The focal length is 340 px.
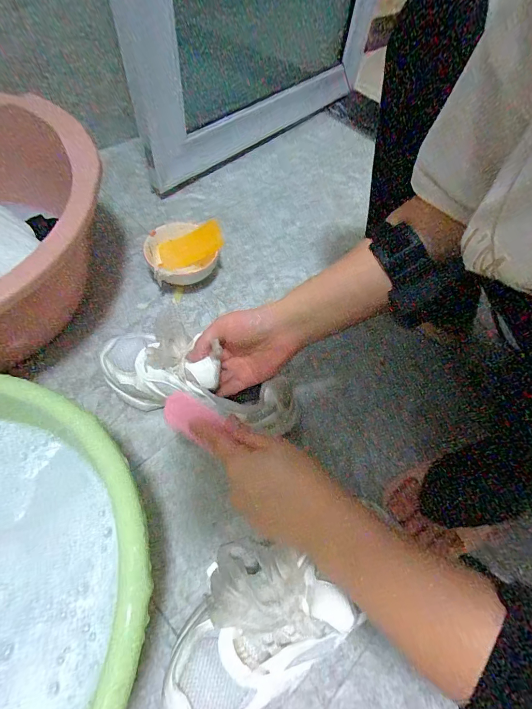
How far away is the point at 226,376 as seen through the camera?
1.220 ft

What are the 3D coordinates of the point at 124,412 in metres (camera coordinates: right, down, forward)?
(-0.183, 0.075, 0.442)

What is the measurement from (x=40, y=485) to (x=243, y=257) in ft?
1.426

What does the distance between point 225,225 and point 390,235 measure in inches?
15.51

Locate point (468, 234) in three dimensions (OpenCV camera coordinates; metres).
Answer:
(0.138, -0.082, 0.232)

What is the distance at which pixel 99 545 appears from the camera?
300 mm

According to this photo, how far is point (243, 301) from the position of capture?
54.2 centimetres

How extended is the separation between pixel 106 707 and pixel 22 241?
18.45 inches

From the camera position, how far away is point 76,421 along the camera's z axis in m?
0.306

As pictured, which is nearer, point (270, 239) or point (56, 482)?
point (56, 482)

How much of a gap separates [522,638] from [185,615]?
11.64 inches

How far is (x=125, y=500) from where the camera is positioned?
11.19 inches

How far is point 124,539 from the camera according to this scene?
10.54 inches

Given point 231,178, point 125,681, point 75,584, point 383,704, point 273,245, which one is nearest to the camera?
point 125,681

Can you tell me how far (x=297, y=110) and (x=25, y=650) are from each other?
0.986 m

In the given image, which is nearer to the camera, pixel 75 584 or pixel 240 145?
pixel 75 584

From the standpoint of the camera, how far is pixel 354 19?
741 mm

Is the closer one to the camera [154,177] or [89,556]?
[89,556]

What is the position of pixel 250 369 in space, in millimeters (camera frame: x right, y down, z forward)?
(-16, 16, 365)

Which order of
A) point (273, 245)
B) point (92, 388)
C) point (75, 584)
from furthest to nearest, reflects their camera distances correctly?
1. point (273, 245)
2. point (92, 388)
3. point (75, 584)

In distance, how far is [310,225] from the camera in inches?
25.90

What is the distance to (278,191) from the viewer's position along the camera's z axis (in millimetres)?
703

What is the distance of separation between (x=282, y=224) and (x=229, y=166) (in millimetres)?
195
